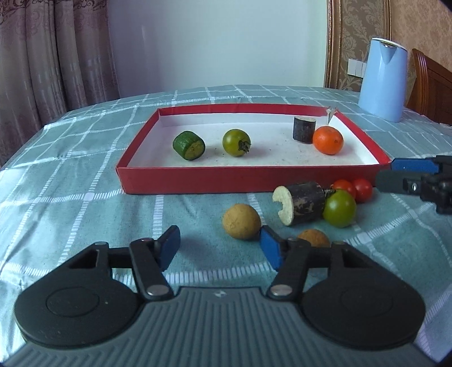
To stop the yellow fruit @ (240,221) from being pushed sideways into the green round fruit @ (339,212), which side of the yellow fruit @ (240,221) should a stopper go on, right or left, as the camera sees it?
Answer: right
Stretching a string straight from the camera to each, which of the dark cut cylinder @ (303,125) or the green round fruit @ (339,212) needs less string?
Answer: the green round fruit
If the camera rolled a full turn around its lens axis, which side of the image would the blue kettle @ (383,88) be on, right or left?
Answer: right
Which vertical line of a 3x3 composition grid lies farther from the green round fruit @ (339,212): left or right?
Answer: left
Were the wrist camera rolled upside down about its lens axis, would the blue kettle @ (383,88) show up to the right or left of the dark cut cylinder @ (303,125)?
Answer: left
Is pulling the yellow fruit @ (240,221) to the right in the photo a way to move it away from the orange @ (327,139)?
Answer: no
